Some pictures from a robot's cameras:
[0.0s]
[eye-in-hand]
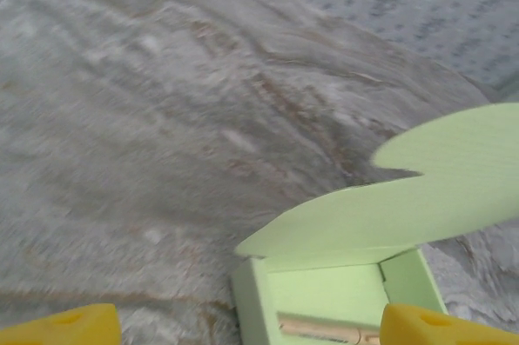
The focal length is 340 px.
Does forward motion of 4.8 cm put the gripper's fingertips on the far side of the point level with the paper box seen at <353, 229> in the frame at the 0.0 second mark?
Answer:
No.
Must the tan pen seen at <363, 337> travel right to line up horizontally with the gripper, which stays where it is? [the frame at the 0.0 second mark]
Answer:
No.
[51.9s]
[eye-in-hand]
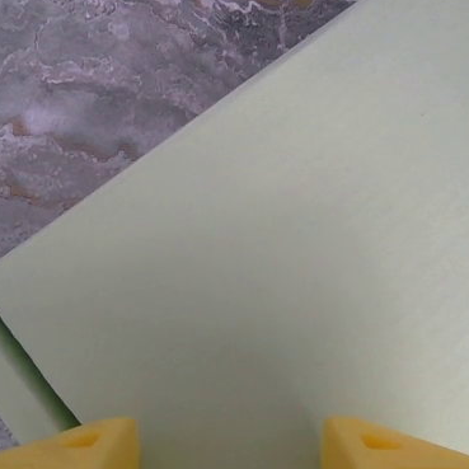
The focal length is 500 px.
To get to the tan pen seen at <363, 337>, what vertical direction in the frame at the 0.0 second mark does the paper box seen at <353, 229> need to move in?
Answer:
Down.
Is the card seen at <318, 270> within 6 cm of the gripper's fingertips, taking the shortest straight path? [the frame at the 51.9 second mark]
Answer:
Yes.
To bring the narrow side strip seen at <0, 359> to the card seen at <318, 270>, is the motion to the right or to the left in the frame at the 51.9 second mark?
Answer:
Right.
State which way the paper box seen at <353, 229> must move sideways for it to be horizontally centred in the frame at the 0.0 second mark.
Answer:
Left.
